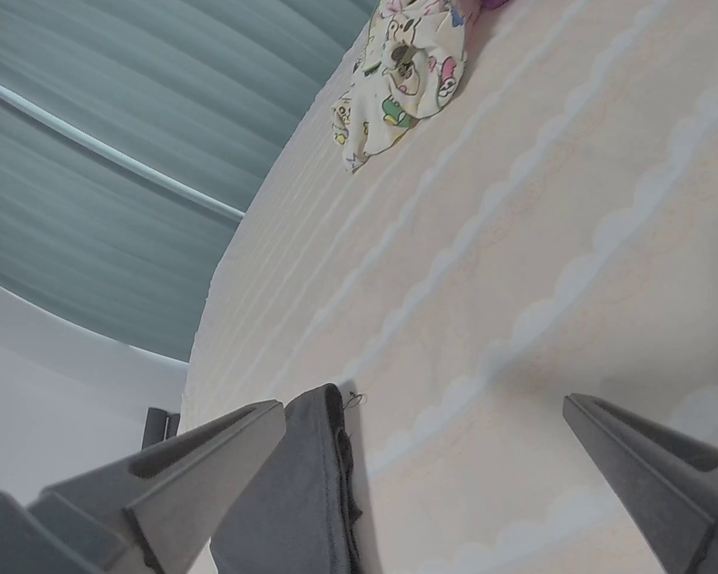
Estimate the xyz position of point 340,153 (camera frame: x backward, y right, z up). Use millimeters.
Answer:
(-482, -36, 217)

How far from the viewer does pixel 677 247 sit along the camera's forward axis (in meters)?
0.079

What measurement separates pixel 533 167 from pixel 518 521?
0.600ft

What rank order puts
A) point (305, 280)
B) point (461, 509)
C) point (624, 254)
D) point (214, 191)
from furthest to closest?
point (214, 191) → point (305, 280) → point (461, 509) → point (624, 254)

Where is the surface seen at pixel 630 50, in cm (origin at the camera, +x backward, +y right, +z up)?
(-10.4, 15.7, 13.9)

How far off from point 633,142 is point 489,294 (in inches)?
4.33

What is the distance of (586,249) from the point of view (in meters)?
0.115

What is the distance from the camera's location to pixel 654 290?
85 millimetres

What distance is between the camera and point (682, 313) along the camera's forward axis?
7.4cm

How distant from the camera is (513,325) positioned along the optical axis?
0.138 m

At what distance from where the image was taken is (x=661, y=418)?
72 mm

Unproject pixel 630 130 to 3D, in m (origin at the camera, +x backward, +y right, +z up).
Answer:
(-0.103, 0.133, 0.076)

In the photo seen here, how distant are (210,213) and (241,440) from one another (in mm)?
1883

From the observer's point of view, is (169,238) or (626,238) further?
(169,238)

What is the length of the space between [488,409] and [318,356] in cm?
19.1

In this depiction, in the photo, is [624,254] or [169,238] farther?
[169,238]

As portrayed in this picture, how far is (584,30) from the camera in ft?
0.442

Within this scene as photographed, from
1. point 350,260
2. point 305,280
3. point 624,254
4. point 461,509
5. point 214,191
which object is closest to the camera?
point 624,254

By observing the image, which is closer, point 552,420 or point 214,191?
point 552,420

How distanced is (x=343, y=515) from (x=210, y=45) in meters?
1.698

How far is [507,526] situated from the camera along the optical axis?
10.7 centimetres

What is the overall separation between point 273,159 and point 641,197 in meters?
1.697

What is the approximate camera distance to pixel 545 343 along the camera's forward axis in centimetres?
12.1
